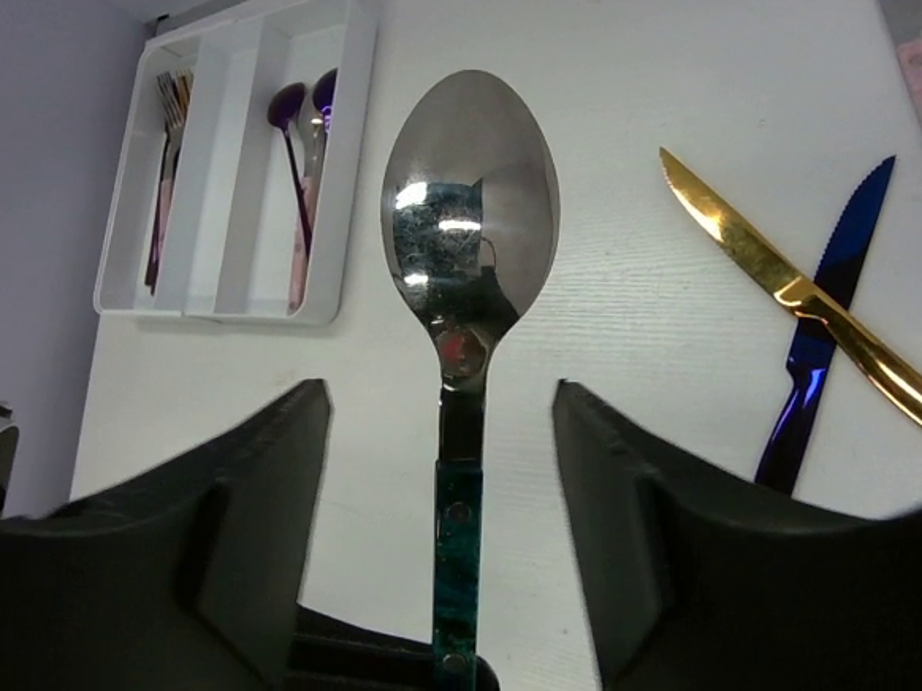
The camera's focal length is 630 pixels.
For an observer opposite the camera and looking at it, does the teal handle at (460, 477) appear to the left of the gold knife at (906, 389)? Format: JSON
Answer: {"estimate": "no"}
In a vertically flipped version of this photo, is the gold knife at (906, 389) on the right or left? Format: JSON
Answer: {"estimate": "right"}
